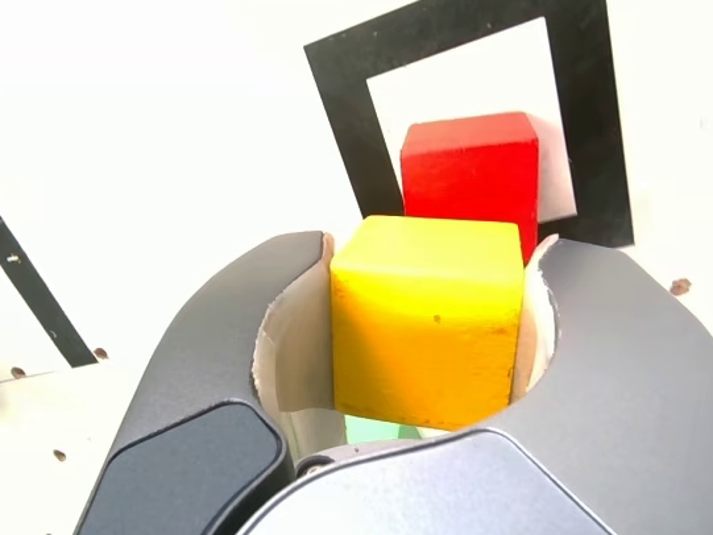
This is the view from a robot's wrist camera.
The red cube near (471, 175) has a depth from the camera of 0.156 m.
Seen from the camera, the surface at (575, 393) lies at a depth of 0.066 m.
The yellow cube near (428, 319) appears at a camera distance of 0.102 m.
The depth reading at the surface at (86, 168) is 0.222 m.
